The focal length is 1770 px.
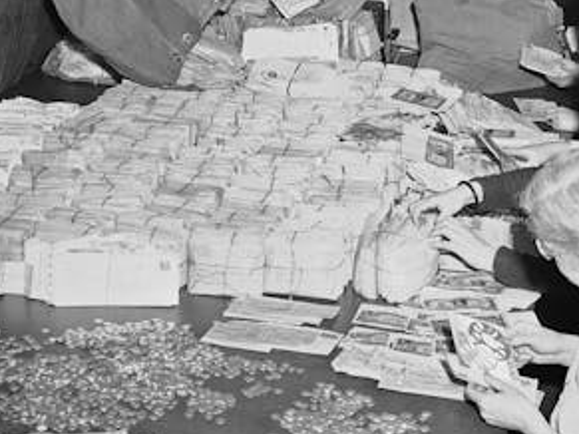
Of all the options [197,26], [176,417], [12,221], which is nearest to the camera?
[176,417]

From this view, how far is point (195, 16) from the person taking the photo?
6253 millimetres

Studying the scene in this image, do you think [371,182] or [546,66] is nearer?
[371,182]

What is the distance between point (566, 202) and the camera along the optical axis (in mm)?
3491

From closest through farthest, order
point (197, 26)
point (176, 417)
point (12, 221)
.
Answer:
point (176, 417), point (12, 221), point (197, 26)

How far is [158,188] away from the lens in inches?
194

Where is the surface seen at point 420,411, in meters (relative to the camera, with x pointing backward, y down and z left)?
(-3.90, 0.42, -0.28)

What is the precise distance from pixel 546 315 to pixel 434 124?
4.25 feet

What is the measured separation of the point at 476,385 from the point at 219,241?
0.97 meters

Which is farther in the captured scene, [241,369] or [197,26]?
[197,26]

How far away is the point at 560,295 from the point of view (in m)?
4.69

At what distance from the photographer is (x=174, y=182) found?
4924 millimetres

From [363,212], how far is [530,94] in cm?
210

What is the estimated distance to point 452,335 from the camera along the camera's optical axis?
399cm

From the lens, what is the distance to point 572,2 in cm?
752

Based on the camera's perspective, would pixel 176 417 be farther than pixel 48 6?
No

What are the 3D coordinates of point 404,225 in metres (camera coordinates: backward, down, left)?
(-4.57, 0.02, -0.29)

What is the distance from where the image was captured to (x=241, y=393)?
12.9ft

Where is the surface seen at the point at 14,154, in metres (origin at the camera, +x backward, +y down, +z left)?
(-5.12, -0.18, 0.80)

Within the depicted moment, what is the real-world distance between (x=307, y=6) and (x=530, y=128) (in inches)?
48.8

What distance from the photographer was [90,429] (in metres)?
3.73

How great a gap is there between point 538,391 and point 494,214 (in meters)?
1.08

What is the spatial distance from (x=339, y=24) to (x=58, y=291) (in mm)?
2639
